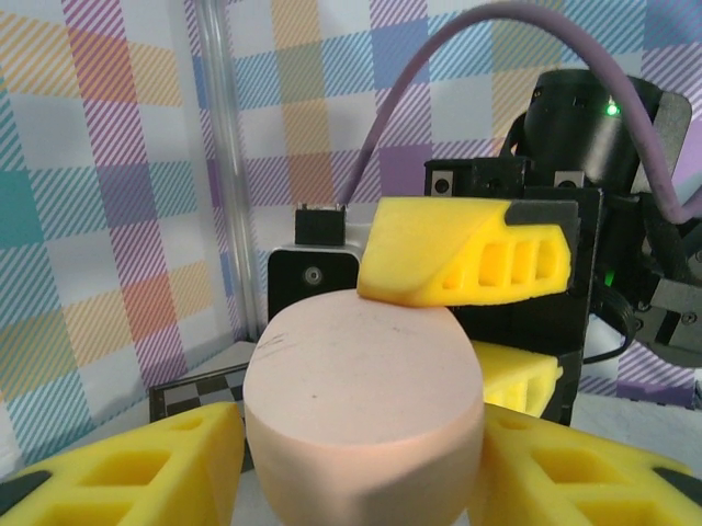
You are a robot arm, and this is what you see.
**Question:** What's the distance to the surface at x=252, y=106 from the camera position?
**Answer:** approx. 30.6 in

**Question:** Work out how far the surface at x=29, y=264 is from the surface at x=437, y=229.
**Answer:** approx. 23.1 in

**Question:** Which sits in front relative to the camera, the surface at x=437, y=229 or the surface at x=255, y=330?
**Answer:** the surface at x=437, y=229

